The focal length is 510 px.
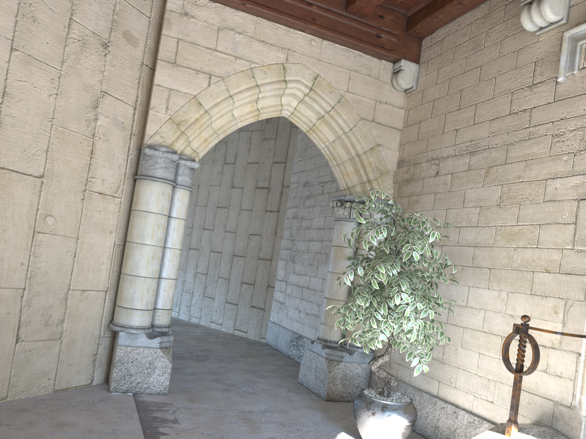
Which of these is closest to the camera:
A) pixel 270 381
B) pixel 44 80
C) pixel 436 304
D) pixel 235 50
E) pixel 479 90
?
pixel 436 304

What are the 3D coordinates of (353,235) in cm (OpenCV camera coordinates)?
(38, -5, 317)

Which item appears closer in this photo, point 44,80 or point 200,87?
point 44,80

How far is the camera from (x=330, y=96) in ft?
13.8

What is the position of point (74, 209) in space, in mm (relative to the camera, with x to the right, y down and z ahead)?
(-1437, -221, 3327)

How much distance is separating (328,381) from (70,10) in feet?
10.6

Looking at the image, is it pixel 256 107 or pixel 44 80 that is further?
pixel 256 107

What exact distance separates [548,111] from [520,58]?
50 centimetres

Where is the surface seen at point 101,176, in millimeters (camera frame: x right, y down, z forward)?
(-1325, -461, 3497)

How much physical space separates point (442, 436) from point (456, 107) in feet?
7.76

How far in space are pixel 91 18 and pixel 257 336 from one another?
178 inches

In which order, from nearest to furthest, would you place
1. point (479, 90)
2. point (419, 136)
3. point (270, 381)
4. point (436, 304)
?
point (436, 304) < point (479, 90) < point (419, 136) < point (270, 381)

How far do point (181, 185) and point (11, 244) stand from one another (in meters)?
1.27

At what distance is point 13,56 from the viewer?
2.85 m

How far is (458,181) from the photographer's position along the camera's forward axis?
3668 mm

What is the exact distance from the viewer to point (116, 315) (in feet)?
11.8

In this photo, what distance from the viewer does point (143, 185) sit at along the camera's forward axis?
3616mm

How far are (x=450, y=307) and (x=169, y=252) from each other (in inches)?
82.0

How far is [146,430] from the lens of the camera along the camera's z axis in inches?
114

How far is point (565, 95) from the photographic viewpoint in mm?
2932

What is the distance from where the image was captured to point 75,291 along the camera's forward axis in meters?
3.41

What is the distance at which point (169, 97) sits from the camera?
146 inches

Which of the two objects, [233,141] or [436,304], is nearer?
[436,304]
